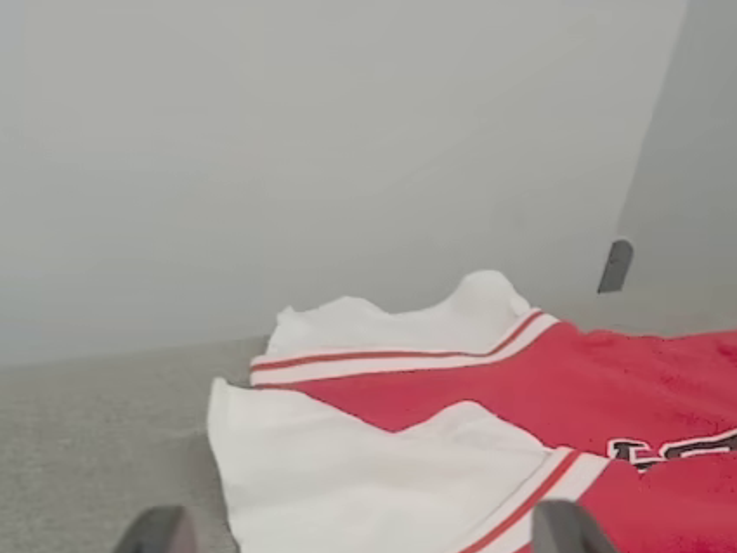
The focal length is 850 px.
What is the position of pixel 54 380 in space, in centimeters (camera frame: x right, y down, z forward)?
(-14.2, 4.7, 38.4)

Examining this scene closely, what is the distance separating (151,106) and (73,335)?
6.76 inches

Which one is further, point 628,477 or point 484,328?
point 484,328

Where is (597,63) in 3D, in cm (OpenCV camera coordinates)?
(16.9, -15.5, 64.9)

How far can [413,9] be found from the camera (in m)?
0.575

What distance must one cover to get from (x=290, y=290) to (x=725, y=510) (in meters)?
0.404

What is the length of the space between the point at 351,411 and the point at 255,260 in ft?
0.934

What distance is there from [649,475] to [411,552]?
0.108m

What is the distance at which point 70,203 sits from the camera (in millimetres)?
551

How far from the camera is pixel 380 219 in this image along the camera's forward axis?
0.648 metres

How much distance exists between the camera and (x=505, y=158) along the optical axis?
663 mm

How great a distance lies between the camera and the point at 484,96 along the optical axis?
0.627m

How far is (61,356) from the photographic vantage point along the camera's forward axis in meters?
0.600

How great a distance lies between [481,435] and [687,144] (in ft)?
1.866

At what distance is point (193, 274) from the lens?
2.007 ft

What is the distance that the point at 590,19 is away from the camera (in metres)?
0.628

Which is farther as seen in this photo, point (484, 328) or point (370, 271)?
point (370, 271)

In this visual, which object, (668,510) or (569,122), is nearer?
(668,510)

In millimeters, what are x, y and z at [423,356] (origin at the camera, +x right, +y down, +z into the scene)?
(26, 37, 398)

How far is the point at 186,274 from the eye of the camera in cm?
61.0

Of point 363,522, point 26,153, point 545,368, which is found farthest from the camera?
point 26,153

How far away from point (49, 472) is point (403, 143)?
37.4 centimetres

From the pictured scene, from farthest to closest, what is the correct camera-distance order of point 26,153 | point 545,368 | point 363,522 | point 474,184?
point 474,184, point 26,153, point 545,368, point 363,522
